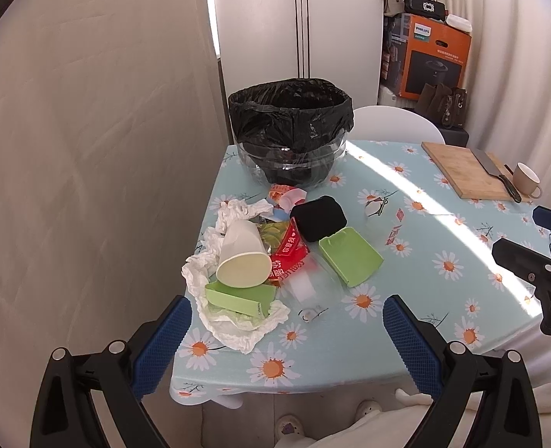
1. The black bag at column 291, row 125 is less than 0.28 m from camera, true?
No.
2. Tell me how far into the scene the curtain at column 94, row 172 sits, measured from the camera. Reply in plain English.
0.366 m from the camera.
3. What's the distance from my viewpoint to the white paper cup at column 244, row 259? Reply in plain English.
Looks like 0.313 m.
4. Find the real distance, not the image one, between the curtain at column 94, row 172 and the white paper cup at column 244, row 259. Reply in plain English.
Around 0.361 m.
5. The red wrapper at column 289, row 255: less than 0.5 m from camera?
Yes.
6. Depth of the surface at column 399, row 122 from the viewer? Reply in plain English.
It's 0.659 m away.
